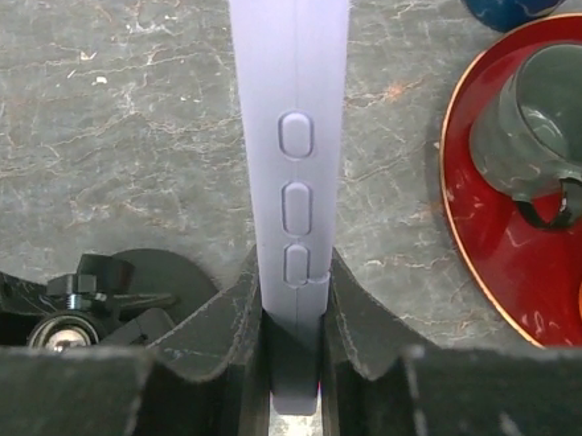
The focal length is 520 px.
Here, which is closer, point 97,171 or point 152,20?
point 97,171

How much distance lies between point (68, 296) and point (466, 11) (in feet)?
1.313

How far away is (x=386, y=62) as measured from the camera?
41.8 cm

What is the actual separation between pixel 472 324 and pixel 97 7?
37.9 cm

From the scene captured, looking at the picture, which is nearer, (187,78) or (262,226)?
(262,226)

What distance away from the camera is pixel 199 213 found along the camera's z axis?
0.374 metres

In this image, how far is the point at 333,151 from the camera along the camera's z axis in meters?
0.075

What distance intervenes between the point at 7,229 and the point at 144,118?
122mm

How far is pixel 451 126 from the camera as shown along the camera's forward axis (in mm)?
394

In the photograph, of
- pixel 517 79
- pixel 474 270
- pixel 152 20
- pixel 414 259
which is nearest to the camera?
pixel 517 79

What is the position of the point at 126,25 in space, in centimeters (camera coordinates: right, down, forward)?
(-13.2, -15.4, 40.5)

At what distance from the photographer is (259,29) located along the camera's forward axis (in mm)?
62

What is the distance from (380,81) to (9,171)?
0.287 meters

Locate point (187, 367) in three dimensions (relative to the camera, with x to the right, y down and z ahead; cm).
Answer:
(-1.4, 1.9, 6.9)

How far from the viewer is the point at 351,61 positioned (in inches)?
16.35

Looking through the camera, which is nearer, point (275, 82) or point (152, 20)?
point (275, 82)

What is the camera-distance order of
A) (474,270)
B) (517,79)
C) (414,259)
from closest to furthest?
(517,79) → (474,270) → (414,259)

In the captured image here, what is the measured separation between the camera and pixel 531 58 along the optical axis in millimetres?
327

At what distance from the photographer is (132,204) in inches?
14.62

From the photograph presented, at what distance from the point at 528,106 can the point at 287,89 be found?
37.5 centimetres

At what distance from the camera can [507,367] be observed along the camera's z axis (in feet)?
0.110

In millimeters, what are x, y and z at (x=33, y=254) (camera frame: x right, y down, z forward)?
(-175, 24, 357)

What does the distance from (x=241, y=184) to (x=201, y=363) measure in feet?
1.033
